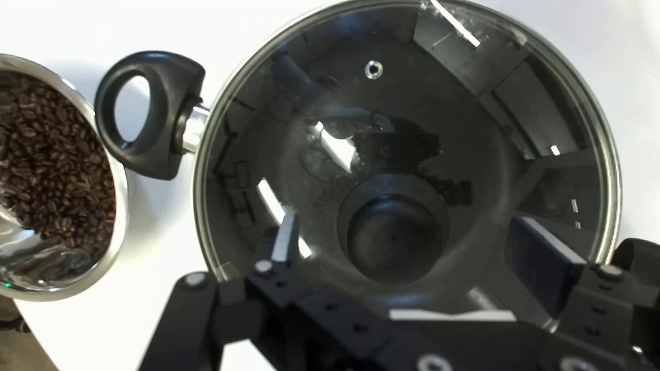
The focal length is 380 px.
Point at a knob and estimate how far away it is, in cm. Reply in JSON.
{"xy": [395, 239], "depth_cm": 17.5}
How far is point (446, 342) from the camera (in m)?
0.088
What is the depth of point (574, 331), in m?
0.084
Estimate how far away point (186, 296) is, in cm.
10.1
